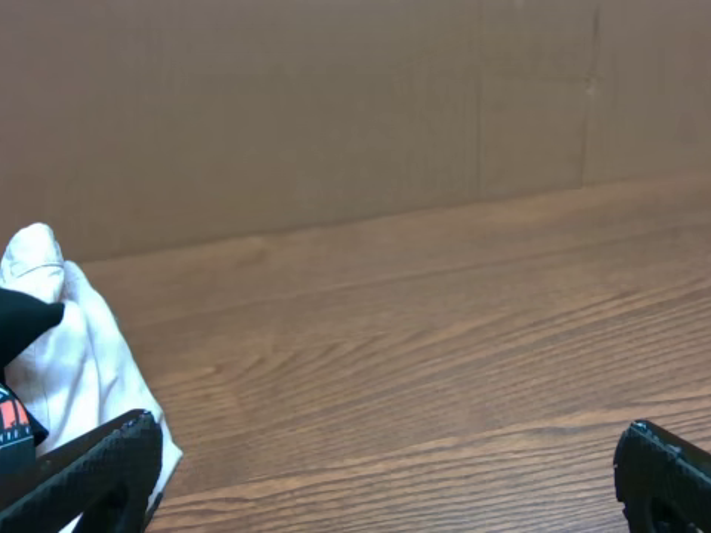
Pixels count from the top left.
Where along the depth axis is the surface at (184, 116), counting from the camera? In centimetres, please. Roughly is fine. 55 centimetres.
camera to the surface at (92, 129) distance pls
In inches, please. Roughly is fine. 22 inches.
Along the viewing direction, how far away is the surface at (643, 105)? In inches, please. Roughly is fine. 23 inches.
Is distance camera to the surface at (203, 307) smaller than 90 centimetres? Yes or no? Yes.
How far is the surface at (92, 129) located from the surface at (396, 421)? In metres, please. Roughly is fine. 0.47 metres.
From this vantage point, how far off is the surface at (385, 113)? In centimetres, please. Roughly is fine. 57 centimetres.
